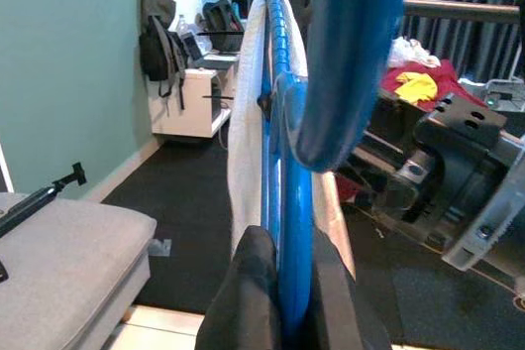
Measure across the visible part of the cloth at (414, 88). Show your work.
Real size ~ 15.4 cm
Opposite edges: (398, 87), (437, 90)
Apparent size = sqrt((437 - 398)**2 + (90 - 87)**2) = 39 px
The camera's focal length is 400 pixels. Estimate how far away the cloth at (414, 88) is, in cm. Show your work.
Depth = focal length * real size / apparent size = 400 * 15.4 / 39 = 157.9 cm
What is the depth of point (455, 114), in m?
0.17
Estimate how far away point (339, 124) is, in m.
0.08
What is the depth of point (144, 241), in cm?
101.7
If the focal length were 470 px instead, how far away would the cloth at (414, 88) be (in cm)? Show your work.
Depth = focal length * real size / apparent size = 470 * 15.4 / 39 = 185.6 cm
